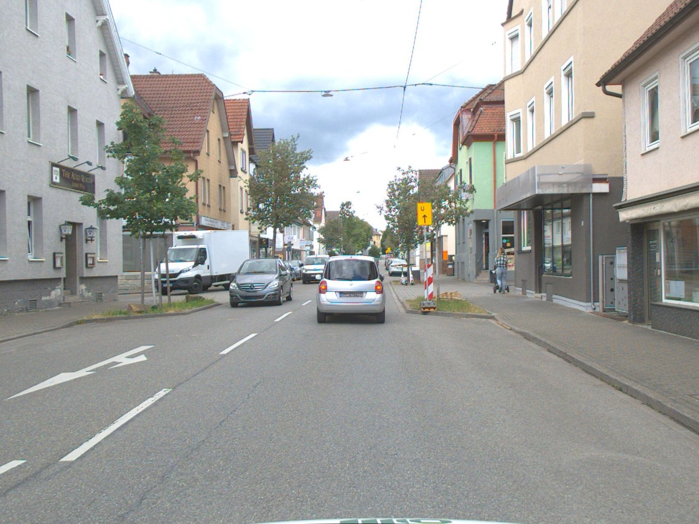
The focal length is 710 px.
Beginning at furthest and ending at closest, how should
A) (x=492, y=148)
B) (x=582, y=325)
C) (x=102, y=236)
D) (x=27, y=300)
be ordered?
(x=492, y=148), (x=102, y=236), (x=27, y=300), (x=582, y=325)

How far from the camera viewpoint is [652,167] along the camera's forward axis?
543 inches

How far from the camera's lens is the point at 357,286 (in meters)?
16.2

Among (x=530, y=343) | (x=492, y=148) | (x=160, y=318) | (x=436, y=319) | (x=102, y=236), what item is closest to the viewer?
(x=530, y=343)

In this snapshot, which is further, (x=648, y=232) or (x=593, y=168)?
(x=593, y=168)

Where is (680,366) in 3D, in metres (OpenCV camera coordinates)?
(4.33, 1.30, 9.16)

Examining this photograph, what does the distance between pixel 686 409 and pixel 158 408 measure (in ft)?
17.1

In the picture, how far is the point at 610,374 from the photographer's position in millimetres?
9107

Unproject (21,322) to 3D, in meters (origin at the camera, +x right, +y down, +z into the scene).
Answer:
(-8.18, 1.44, 17.71)

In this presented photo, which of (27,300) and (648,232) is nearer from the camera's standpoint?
(648,232)

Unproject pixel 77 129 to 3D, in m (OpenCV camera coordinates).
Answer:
(-9.44, -4.36, 24.54)

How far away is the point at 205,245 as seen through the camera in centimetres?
3475

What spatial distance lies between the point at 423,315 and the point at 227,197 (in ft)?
104

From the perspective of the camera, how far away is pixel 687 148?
1218 cm

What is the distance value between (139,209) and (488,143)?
24063mm

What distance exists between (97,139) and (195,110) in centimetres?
1627

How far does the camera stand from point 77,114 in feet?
80.5

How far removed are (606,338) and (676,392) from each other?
487cm

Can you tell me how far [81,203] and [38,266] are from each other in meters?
3.75

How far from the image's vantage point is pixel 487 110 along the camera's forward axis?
40151 millimetres

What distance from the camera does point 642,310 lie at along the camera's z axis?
49.2 ft

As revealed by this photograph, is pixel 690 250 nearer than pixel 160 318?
Yes

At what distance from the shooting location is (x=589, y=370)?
9845mm
